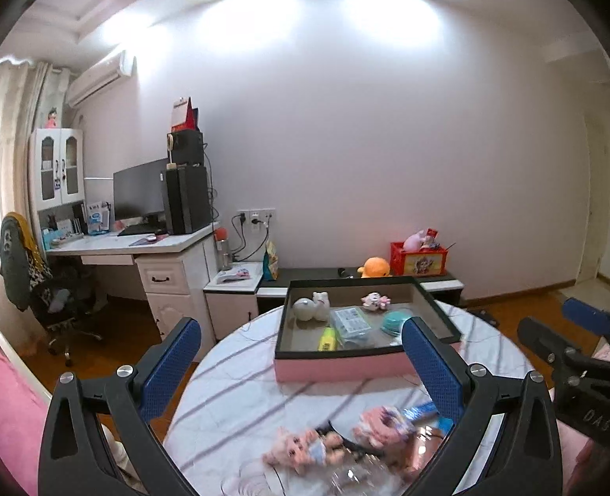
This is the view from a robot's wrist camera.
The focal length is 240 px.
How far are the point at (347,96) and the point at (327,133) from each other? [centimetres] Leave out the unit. 29
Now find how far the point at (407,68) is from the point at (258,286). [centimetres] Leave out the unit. 170
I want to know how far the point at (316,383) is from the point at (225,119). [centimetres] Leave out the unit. 153
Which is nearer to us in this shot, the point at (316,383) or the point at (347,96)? point at (316,383)
